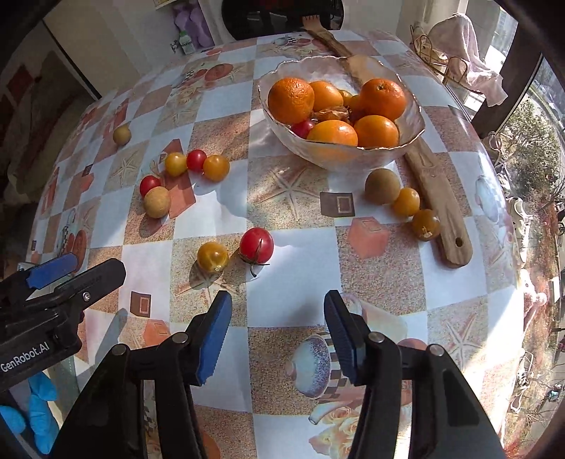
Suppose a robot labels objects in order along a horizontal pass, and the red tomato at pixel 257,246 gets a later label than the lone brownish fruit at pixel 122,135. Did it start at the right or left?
Left.

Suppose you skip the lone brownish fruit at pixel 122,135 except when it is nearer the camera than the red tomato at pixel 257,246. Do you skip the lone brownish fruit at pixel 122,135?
Yes.

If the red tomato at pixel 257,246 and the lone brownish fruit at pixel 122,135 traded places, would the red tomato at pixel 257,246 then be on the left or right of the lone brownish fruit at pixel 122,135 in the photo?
Left.

